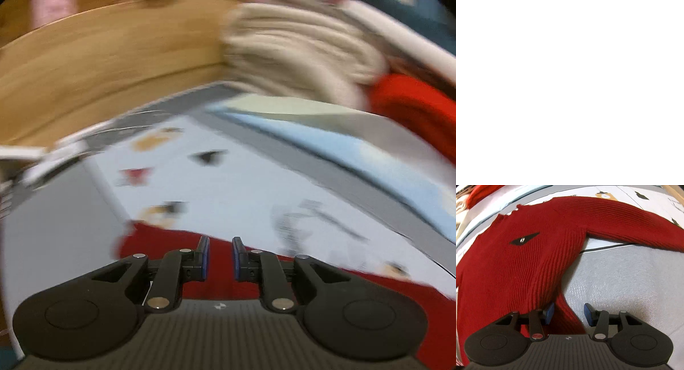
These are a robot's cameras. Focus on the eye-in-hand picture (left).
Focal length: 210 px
Tell me the distance from the camera to the white printed sheet at pixel 228,194.
[A] 64.7 cm
[B] 39.5 cm
-> [B]
what depth is the wooden headboard at pixel 99,65 at
[A] 31.5 cm
[B] 52.4 cm
[C] 11.3 cm
[D] 18.9 cm
-> [B]
For the log: distance between the wooden headboard at pixel 99,65 and the light blue pillow at pixel 371,160?
[A] 43.5 cm
[B] 83.8 cm
[C] 22.6 cm
-> [B]
Where along the depth axis is the light blue pillow at pixel 371,160, counting from the camera?
[A] 23.4 cm
[B] 42.8 cm
-> [B]
Could you estimate how far point 125,126 is from the camera?
[A] 153.6 cm
[B] 38.5 cm
[C] 61.1 cm
[D] 96.8 cm
-> [C]
